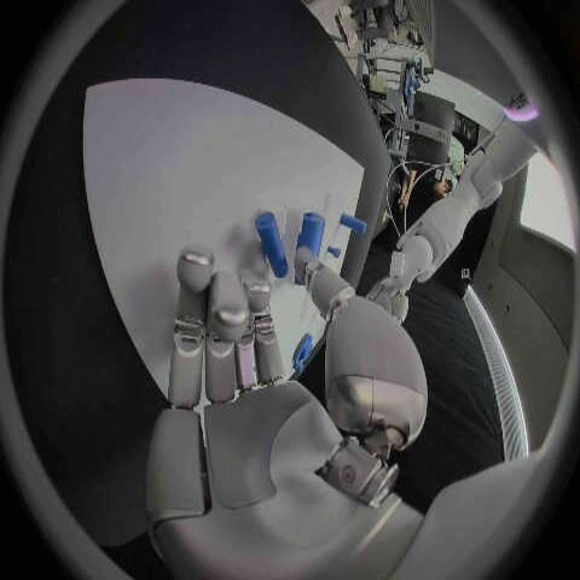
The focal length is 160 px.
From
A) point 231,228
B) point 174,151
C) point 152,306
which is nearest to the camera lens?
point 174,151

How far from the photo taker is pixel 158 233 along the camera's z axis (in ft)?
0.253

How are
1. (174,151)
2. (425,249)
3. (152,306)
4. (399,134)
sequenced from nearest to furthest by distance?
1. (174,151)
2. (152,306)
3. (425,249)
4. (399,134)

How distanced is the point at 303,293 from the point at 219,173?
0.183 meters

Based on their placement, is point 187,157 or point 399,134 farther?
point 399,134

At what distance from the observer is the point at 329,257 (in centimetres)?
27.6

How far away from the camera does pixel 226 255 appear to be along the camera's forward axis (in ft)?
0.397

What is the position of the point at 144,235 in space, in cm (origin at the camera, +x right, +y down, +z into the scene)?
(-8.1, -2.5, 7.0)

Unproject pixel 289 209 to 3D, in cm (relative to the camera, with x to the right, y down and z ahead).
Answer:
(0.3, -6.3, 15.4)

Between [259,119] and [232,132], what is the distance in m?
0.024

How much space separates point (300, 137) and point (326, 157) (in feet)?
0.183

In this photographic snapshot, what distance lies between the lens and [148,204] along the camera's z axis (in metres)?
0.066

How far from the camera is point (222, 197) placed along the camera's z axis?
101mm

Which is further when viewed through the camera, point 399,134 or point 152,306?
point 399,134

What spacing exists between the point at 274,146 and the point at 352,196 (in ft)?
0.689

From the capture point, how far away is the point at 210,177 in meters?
0.089

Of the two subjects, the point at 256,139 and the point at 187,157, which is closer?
the point at 187,157

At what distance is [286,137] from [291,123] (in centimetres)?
1.2

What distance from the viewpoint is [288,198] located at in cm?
14.7

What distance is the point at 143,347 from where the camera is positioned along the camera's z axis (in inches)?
3.47

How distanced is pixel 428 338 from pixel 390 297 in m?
1.309

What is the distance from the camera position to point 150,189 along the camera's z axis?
6.4cm

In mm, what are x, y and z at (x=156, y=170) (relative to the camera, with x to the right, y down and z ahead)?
(-71, -52, 63)
